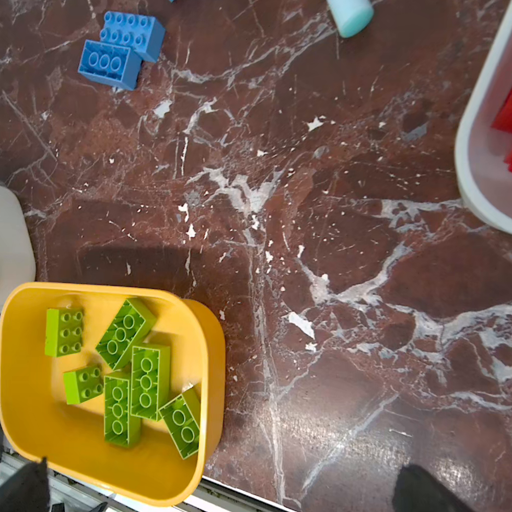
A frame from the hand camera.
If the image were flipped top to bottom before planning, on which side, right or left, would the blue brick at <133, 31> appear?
Left
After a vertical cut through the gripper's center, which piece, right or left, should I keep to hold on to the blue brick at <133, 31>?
Left
